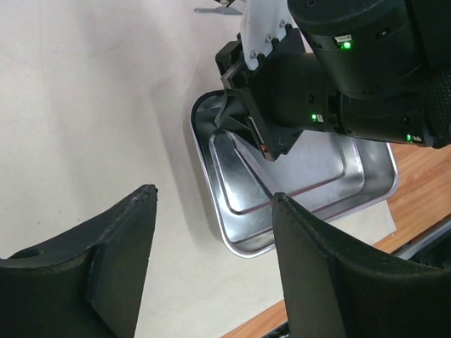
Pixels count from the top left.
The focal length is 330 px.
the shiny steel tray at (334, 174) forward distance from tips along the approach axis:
166 mm.
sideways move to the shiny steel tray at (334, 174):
Right 146 mm.
